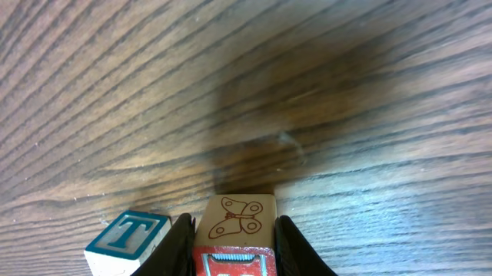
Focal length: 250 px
how far is the teal-lettered whitish cube in front of gripper along the direction its pointing Around 1.1 centimeters to go.
Tell me the sideways offset of the teal-lettered whitish cube relative to the end effector. Should be 5.8 centimeters left.
How should the TCP move vertically in its camera image, up or down, to point straight at the teal-lettered whitish cube? The answer is down.
